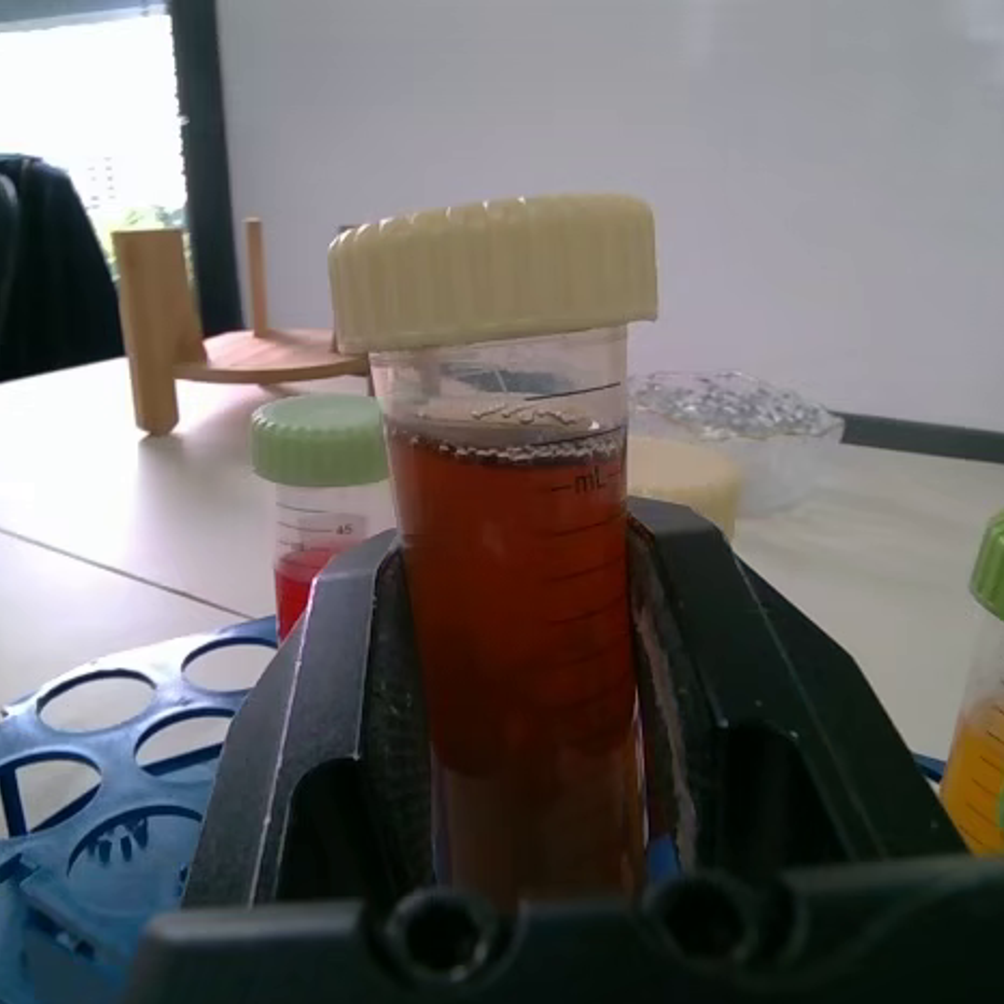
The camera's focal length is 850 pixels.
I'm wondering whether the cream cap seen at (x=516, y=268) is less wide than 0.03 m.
Yes.
